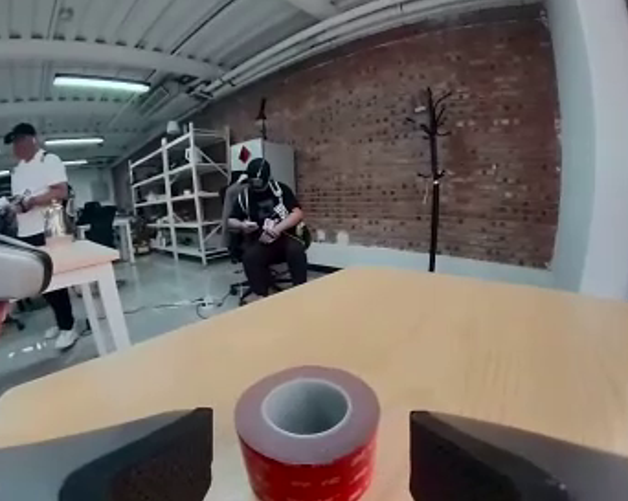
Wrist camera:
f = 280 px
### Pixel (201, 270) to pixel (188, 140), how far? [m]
1.879 m

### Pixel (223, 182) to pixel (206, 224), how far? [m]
0.753 m

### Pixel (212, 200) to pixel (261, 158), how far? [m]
2.573 m

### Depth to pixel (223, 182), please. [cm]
419.4 cm

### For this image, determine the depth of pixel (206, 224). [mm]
3909 mm

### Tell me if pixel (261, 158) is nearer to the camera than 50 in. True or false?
False

